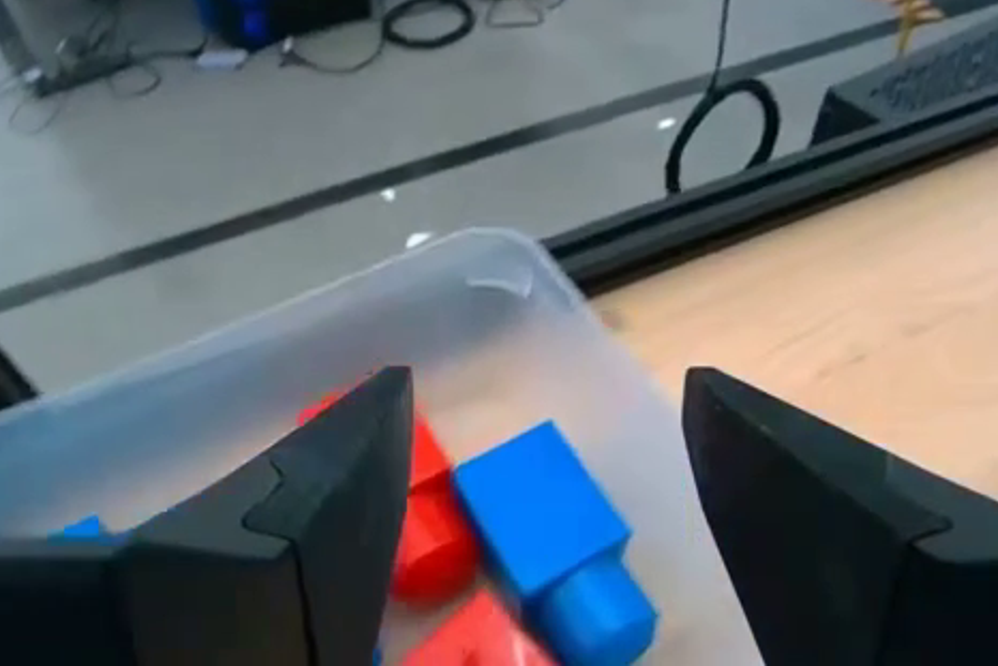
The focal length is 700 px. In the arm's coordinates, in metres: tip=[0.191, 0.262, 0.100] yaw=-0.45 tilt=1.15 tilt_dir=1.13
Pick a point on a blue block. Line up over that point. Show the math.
Blue block: pixel (538, 506)
Going straight down, the gripper lands at: (534, 592)
Offset right in the image ≈ 0.003 m
Offset up in the image ≈ 0.020 m
Image right, in the arm's axes = (cos(yaw), sin(yaw)) = (cos(-0.45), sin(-0.45)) = (0.900, -0.435)
Image up, in the arm's axes = (-sin(yaw), cos(yaw)) = (0.435, 0.900)
Move = offset right × image right + offset up × image up = 0.003 × (0.900, -0.435) + 0.020 × (0.435, 0.900) = (0.011, 0.017) m
Goal = tip + move = (0.191, 0.262) + (0.011, 0.017) = (0.202, 0.279) m
Distance to move = √(0.011² + 0.017²) = 0.02025 m
Lined up before moving (within 0.02 m)? 0.02025 ≥ 0.02, so no
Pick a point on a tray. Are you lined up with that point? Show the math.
Tray: pixel (497, 281)
Going straight down, the gripper lands at: (534, 592)
Offset right in the image ≈ -0.006 m
Offset up in the image ≈ 0.082 m
Image right, in the arm's axes = (cos(yaw), sin(yaw)) = (cos(-0.45), sin(-0.45)) = (0.900, -0.435)
Image up, in the arm's axes = (-sin(yaw), cos(yaw)) = (0.435, 0.900)
Move = offset right × image right + offset up × image up = -0.006 × (0.900, -0.435) + 0.082 × (0.435, 0.900) = (0.030, 0.076) m
Goal = tip + move = (0.191, 0.262) + (0.030, 0.076) = (0.221, 0.338) m
Distance to move = √(0.030² + 0.076²) = 0.082 m
Lined up (within 0.02 m)? 0.082 ≥ 0.02, so no
